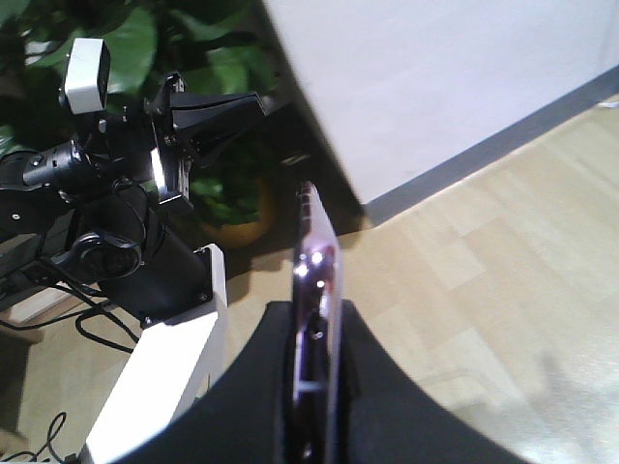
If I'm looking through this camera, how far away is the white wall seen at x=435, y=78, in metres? 1.230 metres
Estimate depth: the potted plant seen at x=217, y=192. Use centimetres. 121.4 centimetres
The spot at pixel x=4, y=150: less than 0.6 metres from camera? no
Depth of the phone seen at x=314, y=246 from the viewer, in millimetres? 102 millimetres
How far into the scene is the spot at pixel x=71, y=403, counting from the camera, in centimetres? 154.2 centimetres
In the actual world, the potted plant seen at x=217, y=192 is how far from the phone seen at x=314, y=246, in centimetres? 114.0 centimetres
